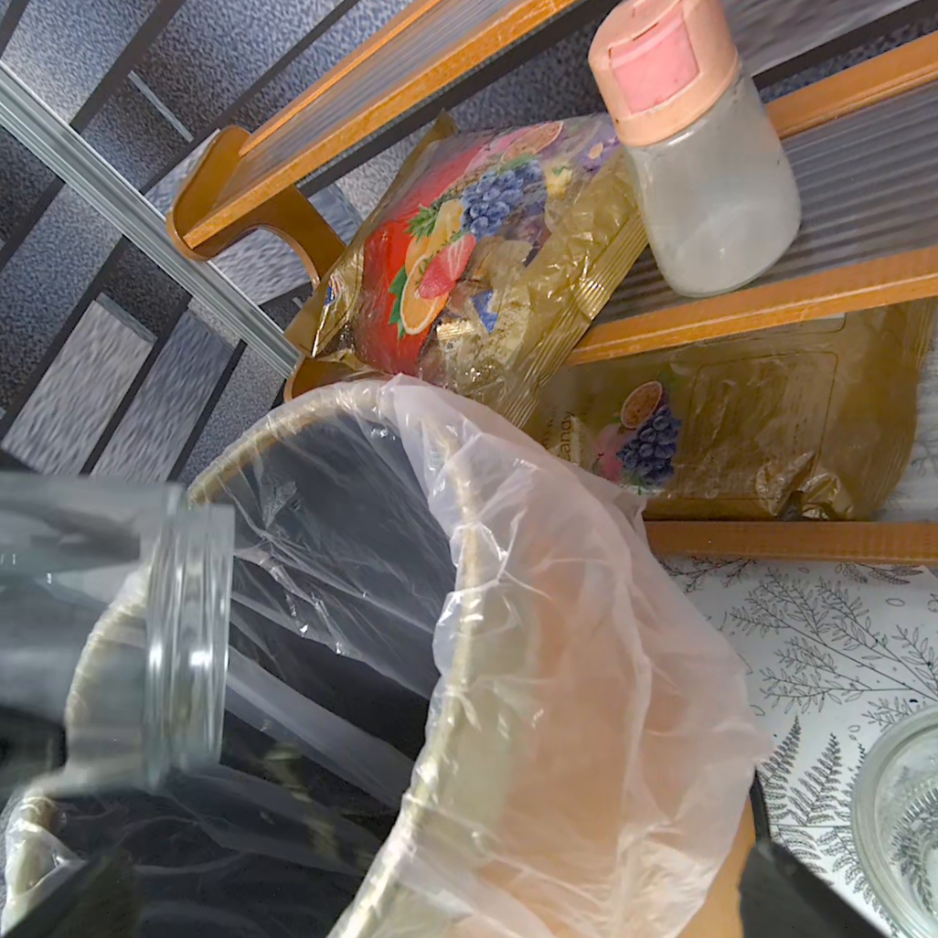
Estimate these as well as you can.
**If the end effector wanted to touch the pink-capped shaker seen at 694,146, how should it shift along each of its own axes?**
right: 0.104 m, then up: 0.107 m, then forward: 0.226 m

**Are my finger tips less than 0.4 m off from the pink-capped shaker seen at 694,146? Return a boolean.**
true

